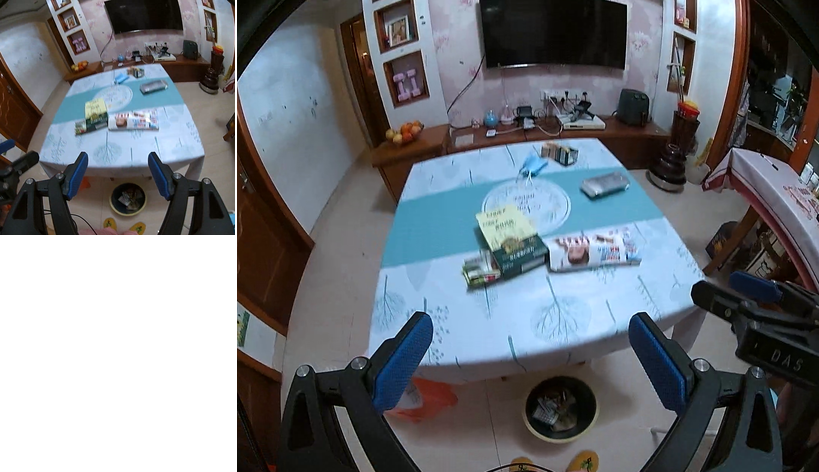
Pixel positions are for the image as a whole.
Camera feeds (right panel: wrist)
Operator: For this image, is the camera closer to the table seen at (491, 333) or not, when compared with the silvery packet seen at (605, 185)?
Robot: yes
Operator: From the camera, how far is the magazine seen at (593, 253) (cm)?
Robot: 39.5 centimetres
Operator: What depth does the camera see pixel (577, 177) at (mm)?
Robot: 595 millimetres
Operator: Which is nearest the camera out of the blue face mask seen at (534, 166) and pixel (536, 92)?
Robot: the blue face mask seen at (534, 166)
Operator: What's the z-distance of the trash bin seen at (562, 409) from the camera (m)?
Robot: 0.654 metres
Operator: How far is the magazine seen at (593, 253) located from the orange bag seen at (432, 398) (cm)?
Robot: 72.3 centimetres
